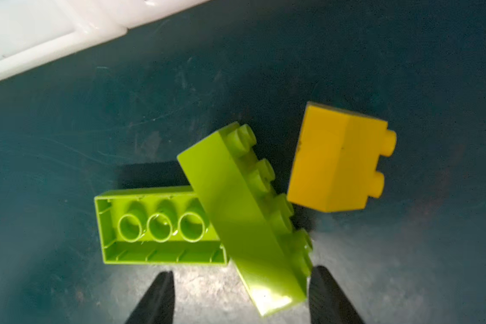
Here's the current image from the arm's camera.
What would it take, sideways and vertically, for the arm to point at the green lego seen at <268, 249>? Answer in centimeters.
For the TCP to aim directly at the green lego seen at <268, 249>, the required in-plane correction is 0.9 cm to the right and 0.8 cm up.
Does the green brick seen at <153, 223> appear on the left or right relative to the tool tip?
The side of the gripper that the green brick seen at <153, 223> is on is the left.
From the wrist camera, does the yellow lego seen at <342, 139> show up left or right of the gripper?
To center on the yellow lego seen at <342, 139>, the arm must translate right.
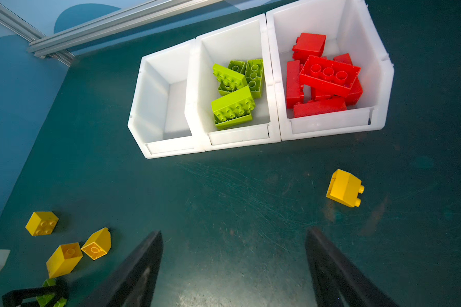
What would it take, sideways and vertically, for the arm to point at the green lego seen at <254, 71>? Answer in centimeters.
For the TCP to aim directly at the green lego seen at <254, 71>, the required in-plane correction is 4.5 cm to the right and 6.0 cm up.
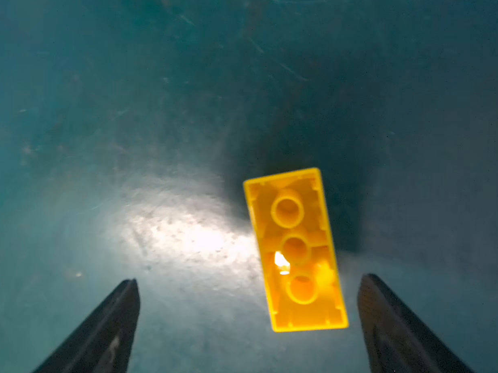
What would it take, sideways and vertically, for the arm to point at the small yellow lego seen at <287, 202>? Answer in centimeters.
For the TCP to aim directly at the small yellow lego, the required in-plane correction is 1.7 cm to the right and 1.4 cm up.
